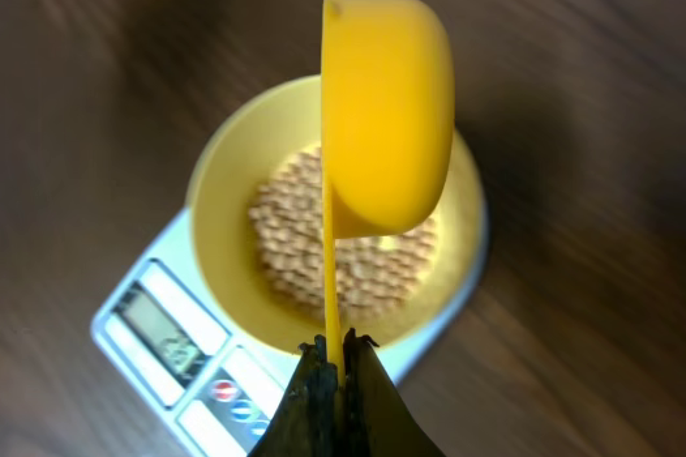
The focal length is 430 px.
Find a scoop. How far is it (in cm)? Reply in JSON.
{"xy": [386, 58], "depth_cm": 9.7}
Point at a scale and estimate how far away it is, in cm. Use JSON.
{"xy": [209, 378], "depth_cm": 22.6}
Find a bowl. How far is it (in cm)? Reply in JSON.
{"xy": [273, 128], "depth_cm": 20.0}
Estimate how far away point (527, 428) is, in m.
0.213
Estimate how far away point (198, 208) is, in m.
0.182
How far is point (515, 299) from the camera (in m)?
0.229
